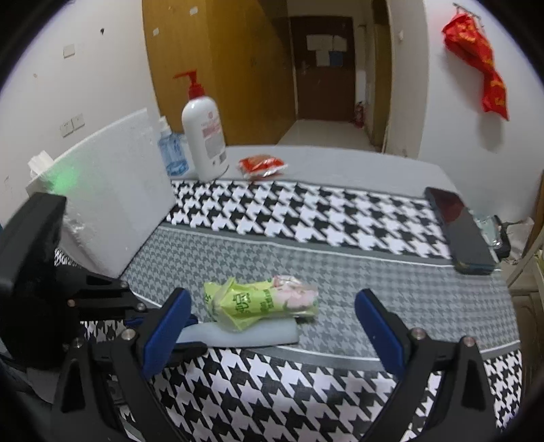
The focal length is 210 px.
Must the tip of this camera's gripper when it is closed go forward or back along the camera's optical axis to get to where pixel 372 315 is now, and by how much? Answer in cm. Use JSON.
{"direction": "back", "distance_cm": 4.3}

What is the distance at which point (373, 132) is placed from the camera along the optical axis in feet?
7.272

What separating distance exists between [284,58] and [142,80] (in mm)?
2184

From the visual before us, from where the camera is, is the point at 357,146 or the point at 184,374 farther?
the point at 357,146

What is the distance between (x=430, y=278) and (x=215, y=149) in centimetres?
35.9

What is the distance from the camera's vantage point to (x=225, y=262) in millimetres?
214

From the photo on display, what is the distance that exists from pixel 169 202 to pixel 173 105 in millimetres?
1451

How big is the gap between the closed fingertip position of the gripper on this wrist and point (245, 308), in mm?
26

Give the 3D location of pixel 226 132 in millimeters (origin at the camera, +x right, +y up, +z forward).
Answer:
(-333, 709, 1356)

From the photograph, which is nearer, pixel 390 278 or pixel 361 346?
pixel 361 346

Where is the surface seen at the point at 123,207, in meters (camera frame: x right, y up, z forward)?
(-0.180, 0.028, 0.203)

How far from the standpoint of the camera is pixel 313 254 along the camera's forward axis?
21.0 centimetres

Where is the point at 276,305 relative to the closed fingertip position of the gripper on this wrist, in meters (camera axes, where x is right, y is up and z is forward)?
(0.001, -0.014, 0.007)

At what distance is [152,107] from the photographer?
1.223 meters

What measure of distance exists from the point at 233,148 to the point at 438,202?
17.10 inches

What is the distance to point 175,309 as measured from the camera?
0.297 feet

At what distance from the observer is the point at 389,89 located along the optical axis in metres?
1.709

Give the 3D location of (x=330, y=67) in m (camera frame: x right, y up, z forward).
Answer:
(0.948, 2.693, 2.541)

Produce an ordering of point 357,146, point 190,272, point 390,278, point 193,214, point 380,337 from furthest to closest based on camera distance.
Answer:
point 357,146 → point 193,214 → point 190,272 → point 390,278 → point 380,337

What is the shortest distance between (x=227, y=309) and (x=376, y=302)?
0.096 m

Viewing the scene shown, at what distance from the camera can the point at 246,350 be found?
144 mm

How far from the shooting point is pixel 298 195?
290 mm

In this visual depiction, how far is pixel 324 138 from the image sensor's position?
2.566 m

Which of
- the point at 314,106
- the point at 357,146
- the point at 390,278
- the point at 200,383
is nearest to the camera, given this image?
the point at 200,383

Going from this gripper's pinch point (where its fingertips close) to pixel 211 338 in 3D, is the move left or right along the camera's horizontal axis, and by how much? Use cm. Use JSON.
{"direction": "left", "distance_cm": 4.9}
